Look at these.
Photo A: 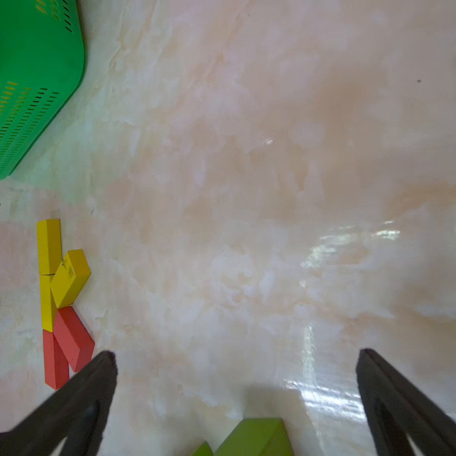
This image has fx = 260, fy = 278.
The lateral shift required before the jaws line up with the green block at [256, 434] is 0.013 m to the right.
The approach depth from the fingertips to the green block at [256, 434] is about 0.015 m.
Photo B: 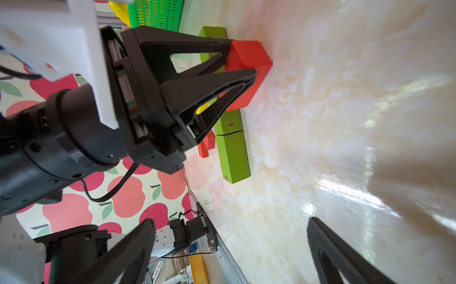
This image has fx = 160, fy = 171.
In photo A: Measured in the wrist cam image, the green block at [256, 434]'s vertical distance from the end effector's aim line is 0.073 m down.
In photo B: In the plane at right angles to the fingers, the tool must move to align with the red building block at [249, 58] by 0.017 m to the right and 0.084 m up.
